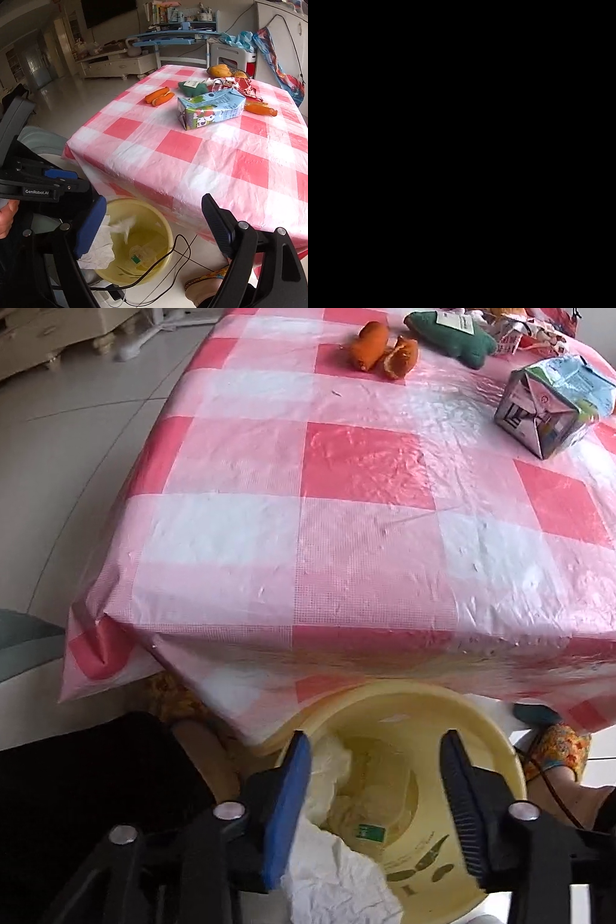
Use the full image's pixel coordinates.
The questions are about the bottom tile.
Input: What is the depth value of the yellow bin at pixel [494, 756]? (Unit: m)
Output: About 0.279 metres
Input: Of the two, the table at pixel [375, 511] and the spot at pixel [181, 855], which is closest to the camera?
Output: The spot at pixel [181, 855]
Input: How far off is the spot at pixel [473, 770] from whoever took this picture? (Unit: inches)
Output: About 3.3 inches
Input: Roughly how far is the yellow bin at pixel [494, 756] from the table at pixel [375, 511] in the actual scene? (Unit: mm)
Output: About 256 millimetres
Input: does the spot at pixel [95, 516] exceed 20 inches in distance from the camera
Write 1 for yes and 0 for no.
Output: 1
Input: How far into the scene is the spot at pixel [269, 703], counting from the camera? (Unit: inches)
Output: About 9.1 inches
